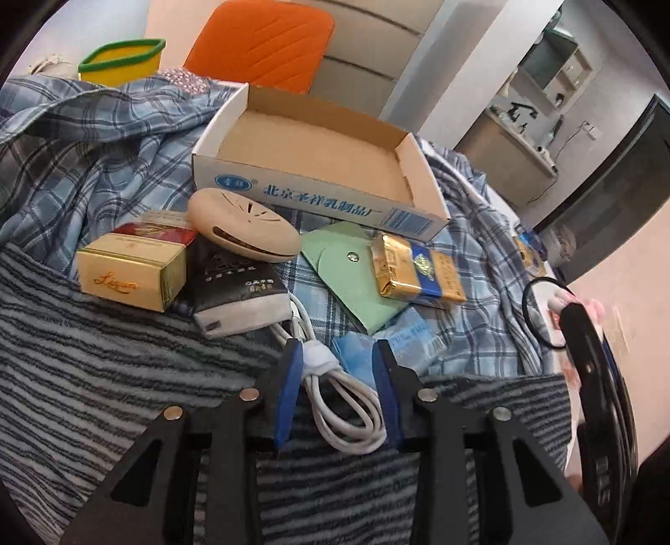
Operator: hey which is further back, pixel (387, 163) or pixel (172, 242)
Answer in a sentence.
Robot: Of the two, pixel (387, 163) and pixel (172, 242), the farther is pixel (387, 163).
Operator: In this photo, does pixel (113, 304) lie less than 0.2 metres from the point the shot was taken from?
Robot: yes
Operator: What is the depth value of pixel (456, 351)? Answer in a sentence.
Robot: The depth of pixel (456, 351) is 0.198 metres.
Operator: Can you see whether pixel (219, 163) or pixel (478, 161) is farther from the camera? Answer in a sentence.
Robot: In terms of distance to the camera, between pixel (219, 163) and pixel (478, 161) the larger belongs to pixel (478, 161).
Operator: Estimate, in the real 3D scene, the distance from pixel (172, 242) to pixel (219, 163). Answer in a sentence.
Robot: A straight line from pixel (172, 242) to pixel (219, 163) would be 0.089 metres long.
